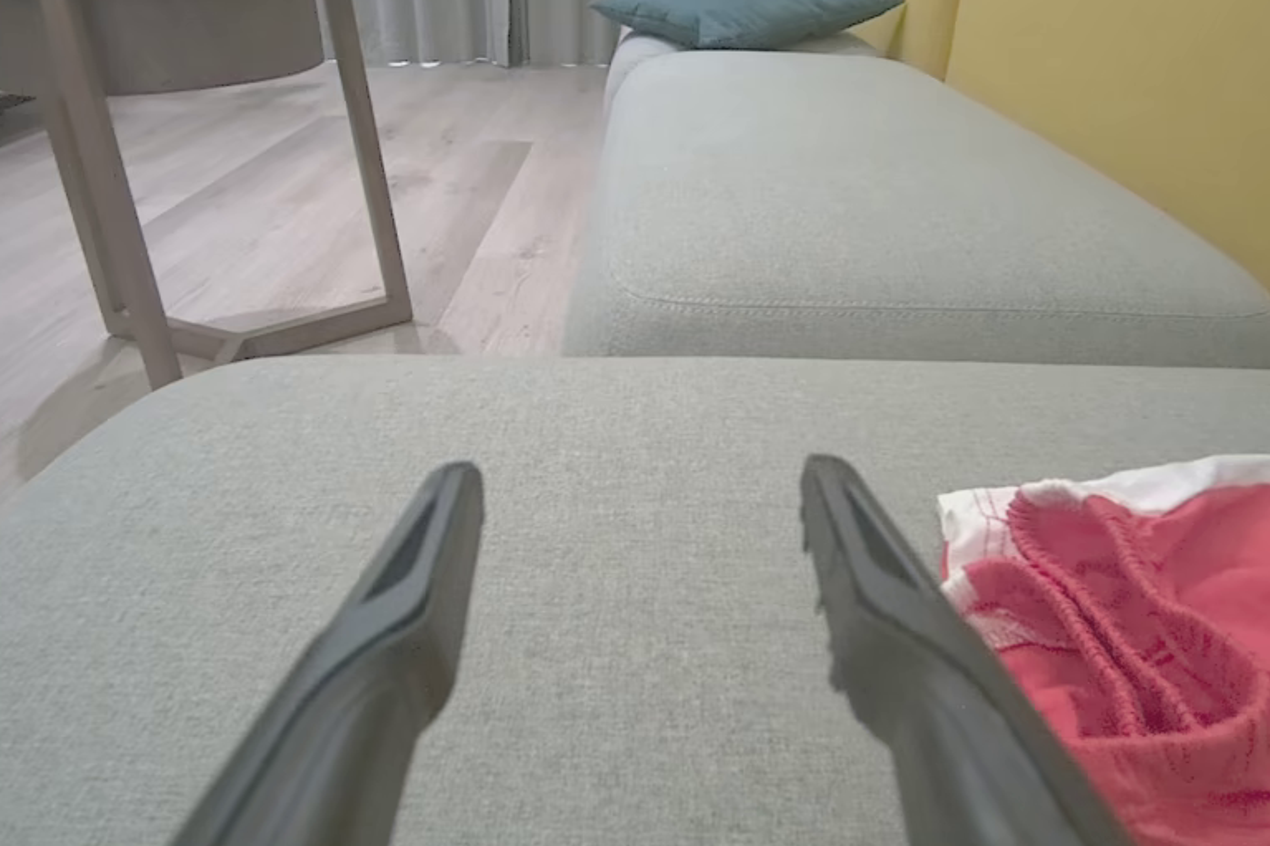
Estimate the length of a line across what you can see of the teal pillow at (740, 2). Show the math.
Actual size ≈ 64.4 cm
Endpoints: (593, 2), (901, 2)
Size in pixels = 901 - 593 = 308 px
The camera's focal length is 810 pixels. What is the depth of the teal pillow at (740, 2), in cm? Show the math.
Distance = focal length * actual size / size in pixels = 810 * 64.4 / 308 = 169.4 cm
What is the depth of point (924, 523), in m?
0.298
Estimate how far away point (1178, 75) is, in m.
0.809
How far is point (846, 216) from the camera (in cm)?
66.3
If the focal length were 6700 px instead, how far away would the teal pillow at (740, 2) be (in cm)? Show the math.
Distance = focal length * actual size / size in pixels = 6700 * 64.4 / 308 = 1400.9 cm
